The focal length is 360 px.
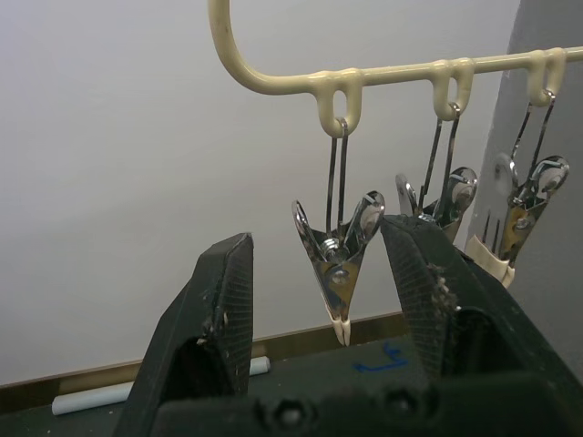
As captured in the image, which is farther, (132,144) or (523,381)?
(132,144)

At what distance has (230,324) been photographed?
0.074 meters

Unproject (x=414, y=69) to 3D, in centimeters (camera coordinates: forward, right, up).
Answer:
(16.4, 5.5, 6.8)

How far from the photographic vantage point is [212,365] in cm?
6.7

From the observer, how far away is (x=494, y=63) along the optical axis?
175 millimetres

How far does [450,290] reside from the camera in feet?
0.220

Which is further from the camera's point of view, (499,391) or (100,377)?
(100,377)

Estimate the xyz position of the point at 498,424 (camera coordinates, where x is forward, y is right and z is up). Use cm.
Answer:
(4.9, 2.8, -2.8)

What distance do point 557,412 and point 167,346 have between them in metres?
0.061

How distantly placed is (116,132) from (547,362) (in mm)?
655

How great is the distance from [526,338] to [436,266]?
0.74 inches

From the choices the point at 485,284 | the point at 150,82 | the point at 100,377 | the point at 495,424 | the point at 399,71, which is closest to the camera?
the point at 495,424

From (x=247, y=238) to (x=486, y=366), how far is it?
64 millimetres

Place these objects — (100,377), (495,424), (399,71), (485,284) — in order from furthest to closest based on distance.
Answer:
1. (100,377)
2. (399,71)
3. (485,284)
4. (495,424)

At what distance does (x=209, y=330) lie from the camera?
65 millimetres

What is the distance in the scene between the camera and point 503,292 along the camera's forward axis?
0.226 ft

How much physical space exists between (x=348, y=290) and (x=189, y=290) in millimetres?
102

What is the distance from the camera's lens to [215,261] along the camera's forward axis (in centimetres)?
8.2

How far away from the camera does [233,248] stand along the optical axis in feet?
0.288

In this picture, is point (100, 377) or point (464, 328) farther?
point (100, 377)

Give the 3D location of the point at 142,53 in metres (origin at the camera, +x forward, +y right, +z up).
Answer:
(0.561, -0.231, 0.258)

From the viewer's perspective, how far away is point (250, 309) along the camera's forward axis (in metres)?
0.091
